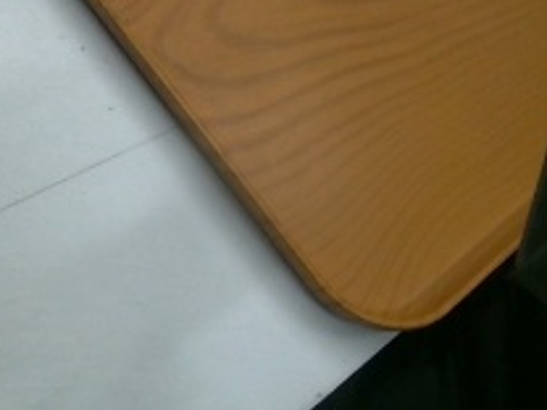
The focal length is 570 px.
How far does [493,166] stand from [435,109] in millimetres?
35

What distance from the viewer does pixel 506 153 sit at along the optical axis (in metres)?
0.265

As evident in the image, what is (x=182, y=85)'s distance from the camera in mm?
219

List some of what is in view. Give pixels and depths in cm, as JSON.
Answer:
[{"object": "tray", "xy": [380, 61], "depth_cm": 26.4}]

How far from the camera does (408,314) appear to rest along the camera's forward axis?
0.202 m

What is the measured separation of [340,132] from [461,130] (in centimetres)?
6.1

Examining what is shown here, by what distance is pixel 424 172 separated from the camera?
0.243 m

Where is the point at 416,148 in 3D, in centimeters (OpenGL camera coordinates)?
(5.9, 2.4, -24.7)

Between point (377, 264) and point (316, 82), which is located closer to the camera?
point (377, 264)

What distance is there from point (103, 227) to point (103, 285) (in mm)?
20

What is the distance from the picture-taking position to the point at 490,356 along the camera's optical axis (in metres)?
0.215

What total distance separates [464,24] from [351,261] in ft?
0.517

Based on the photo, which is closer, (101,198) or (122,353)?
(122,353)

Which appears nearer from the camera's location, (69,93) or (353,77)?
(69,93)

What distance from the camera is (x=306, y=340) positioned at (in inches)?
7.57

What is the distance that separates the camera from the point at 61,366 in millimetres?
158

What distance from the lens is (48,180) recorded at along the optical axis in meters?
0.184

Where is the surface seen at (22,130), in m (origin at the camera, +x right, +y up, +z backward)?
(-0.087, 0.026, -0.189)
